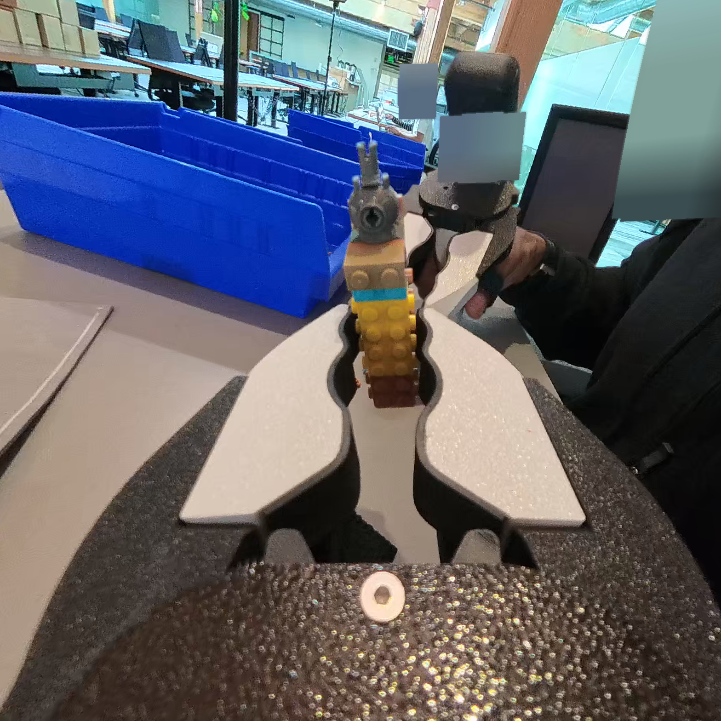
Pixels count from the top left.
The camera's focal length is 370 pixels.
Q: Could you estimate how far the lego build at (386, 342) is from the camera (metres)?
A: 0.121 m.
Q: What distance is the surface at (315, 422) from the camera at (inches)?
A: 3.2 in.
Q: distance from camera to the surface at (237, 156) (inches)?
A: 17.7 in.
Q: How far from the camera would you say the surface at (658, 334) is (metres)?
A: 0.248 m.
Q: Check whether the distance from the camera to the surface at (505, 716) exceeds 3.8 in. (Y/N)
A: N.
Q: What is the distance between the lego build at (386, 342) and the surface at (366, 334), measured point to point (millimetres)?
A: 8 mm.
